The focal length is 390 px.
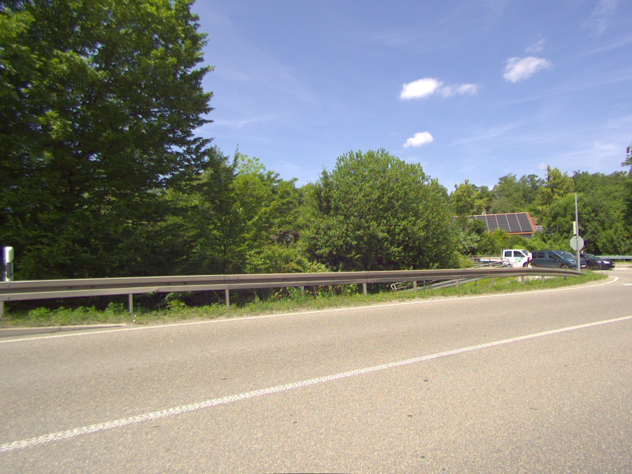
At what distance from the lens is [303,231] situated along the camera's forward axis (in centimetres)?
2096

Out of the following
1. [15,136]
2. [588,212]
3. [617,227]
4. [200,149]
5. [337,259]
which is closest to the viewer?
[15,136]

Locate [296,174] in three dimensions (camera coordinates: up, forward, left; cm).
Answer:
(521, 3392, 173)

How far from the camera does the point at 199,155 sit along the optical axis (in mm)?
12333

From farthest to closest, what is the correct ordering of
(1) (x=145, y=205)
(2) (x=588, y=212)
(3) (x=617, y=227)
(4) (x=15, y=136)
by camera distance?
(2) (x=588, y=212)
(3) (x=617, y=227)
(1) (x=145, y=205)
(4) (x=15, y=136)

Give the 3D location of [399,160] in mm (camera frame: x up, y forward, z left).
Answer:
(4291, 22925, -4928)

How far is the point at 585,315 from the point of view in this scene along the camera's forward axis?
8.21 metres

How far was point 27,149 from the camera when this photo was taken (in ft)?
26.9

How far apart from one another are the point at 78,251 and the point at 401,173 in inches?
672

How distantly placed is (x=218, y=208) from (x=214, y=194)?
19.3 inches

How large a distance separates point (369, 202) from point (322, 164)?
13.4ft

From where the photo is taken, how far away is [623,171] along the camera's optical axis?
179 feet

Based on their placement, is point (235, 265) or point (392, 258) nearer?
point (235, 265)

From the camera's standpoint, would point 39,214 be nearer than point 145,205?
Yes

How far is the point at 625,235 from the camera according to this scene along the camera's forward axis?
46.9 m

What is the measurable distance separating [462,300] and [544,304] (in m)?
1.91

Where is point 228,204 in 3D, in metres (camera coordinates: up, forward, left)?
(1.07, 13.10, 2.96)

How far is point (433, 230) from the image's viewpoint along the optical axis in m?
21.5

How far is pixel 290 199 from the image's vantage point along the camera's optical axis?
1371 inches

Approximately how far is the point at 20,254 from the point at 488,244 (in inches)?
2296

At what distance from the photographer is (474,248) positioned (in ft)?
194

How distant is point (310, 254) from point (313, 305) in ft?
41.7

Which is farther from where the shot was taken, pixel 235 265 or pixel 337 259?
pixel 337 259
